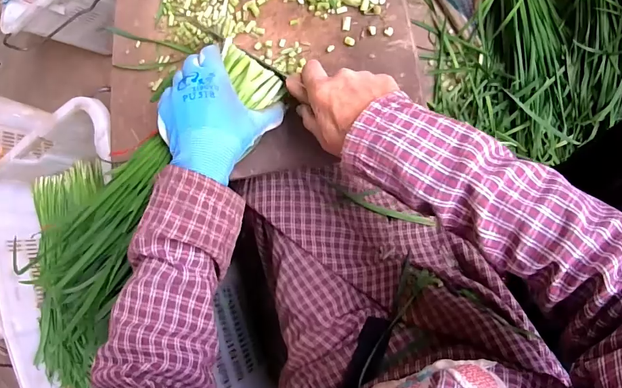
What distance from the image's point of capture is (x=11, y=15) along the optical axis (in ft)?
2.408

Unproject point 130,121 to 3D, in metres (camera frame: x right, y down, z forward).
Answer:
(-0.248, -0.099, 0.528)

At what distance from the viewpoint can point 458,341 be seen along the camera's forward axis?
40.9cm

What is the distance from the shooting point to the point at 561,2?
1.979ft

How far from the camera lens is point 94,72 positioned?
1.035 metres

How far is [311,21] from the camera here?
42.3cm

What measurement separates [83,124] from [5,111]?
1.416 ft

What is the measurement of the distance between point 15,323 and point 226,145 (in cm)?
72.8

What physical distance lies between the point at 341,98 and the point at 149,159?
0.207 m

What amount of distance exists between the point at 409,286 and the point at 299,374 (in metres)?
0.168

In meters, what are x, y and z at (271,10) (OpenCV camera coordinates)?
(-0.045, -0.211, 0.443)

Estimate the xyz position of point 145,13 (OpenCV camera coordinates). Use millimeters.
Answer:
(-240, -260, 527)

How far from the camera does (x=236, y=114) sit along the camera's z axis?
35.5 centimetres

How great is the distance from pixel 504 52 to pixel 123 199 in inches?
25.78

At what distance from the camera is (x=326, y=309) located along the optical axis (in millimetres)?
457

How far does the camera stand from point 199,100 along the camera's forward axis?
0.346 metres

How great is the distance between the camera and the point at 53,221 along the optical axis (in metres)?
0.777
